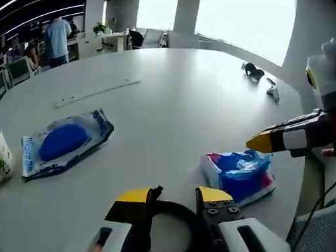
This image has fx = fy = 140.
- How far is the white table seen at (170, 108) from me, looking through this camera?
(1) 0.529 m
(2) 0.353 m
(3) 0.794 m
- 2
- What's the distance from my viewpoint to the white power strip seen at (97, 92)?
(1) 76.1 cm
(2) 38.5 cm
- 2
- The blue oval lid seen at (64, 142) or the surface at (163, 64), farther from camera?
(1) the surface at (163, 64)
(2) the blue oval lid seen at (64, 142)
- 1
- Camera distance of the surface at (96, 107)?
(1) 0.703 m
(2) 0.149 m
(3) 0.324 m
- 3
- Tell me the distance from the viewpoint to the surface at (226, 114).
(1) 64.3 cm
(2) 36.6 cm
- 2
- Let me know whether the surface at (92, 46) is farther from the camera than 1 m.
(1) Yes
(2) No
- 1
